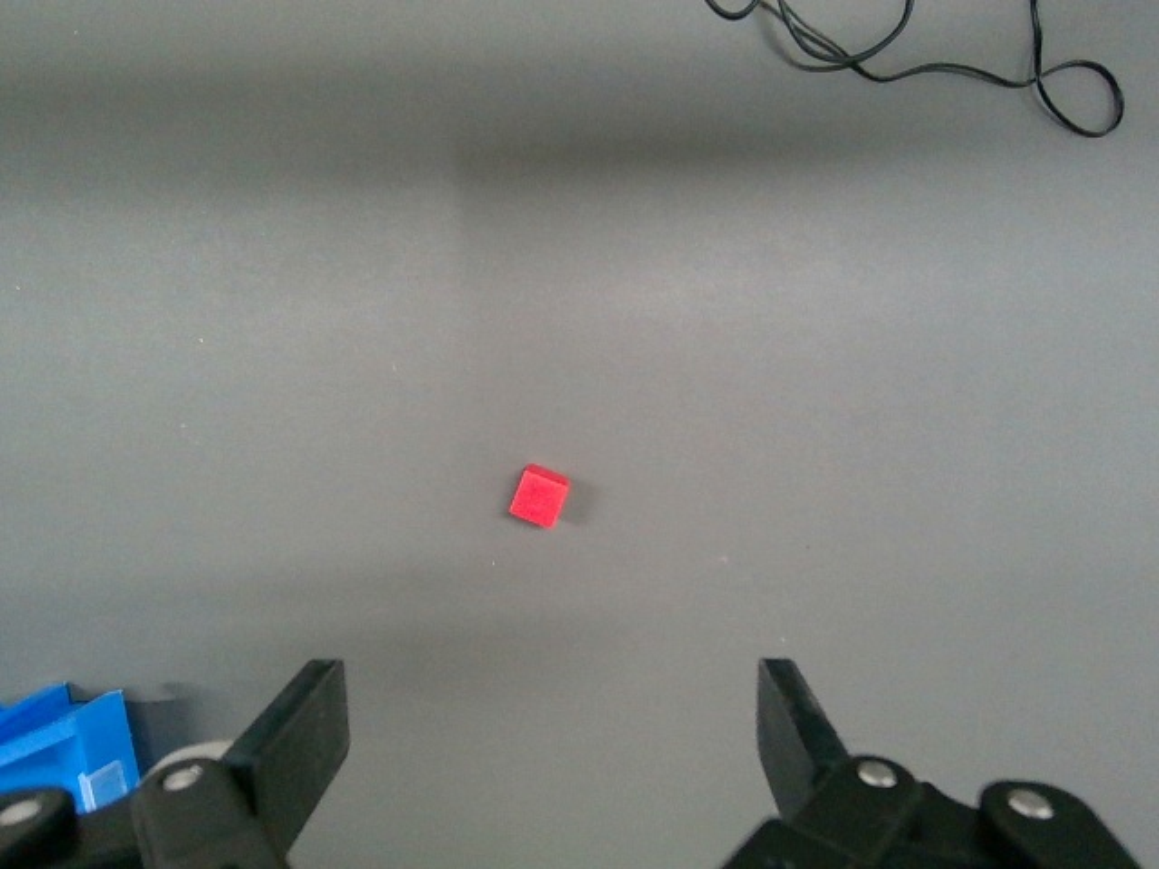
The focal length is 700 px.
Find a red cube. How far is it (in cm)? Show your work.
Position in the image: (540, 493)
Opposite edges: (530, 522), (550, 470)
Size in pixels = √((550 − 530)² + (522 − 470)²) = 56 px
Actual size ≈ 4.4 cm
Depth = focal length × actual size ÷ size in pixels = 700 × 4.4 ÷ 56 = 55.0 cm
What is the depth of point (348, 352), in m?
0.56
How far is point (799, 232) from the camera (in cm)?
55.2
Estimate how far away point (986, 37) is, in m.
0.54
